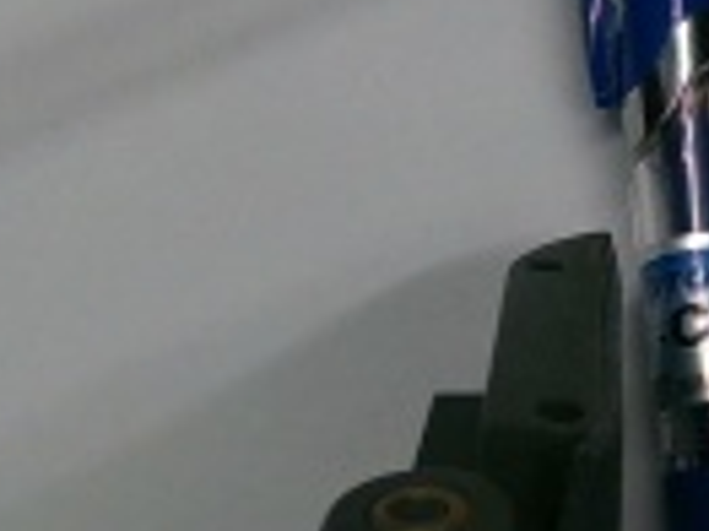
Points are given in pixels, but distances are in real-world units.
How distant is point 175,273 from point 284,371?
0.013m

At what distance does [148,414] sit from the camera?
0.110m

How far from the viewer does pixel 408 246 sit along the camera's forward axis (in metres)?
0.113

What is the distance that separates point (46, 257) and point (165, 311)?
0.012 metres

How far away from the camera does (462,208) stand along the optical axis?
114 millimetres

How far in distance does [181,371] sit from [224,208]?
0.051ft

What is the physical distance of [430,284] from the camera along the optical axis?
11.2 cm

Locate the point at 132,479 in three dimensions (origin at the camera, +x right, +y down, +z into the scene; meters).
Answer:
(-0.019, 0.019, 0.109)

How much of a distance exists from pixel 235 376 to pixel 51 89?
32 millimetres

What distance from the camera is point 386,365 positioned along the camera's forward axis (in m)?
0.110

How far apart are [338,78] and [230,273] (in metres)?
0.022

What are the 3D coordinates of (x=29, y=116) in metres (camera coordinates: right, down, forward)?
(-0.029, -0.013, 0.119)

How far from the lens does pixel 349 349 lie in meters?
0.111

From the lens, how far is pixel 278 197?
11.5 centimetres

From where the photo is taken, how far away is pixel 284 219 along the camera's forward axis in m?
0.114

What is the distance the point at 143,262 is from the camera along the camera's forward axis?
0.114 metres

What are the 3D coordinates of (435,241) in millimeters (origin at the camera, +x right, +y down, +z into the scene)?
(8, -2, 113)
